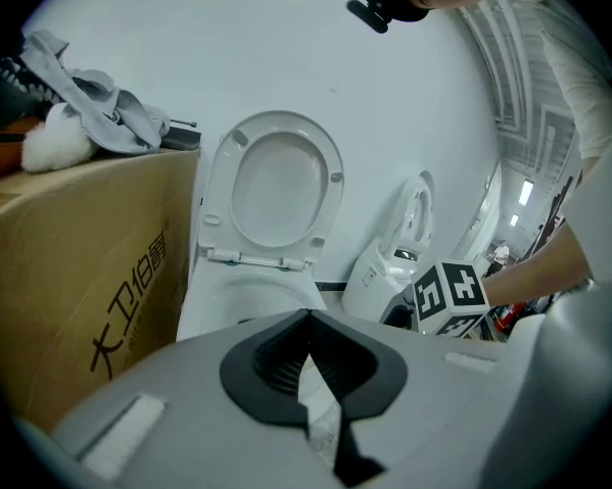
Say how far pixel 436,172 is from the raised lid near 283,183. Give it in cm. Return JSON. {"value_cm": 116.4}
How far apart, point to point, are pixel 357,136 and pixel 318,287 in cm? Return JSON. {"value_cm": 89.8}
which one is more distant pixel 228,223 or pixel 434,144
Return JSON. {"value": "pixel 434,144"}
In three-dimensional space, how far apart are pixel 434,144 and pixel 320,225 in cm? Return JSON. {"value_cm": 102.9}
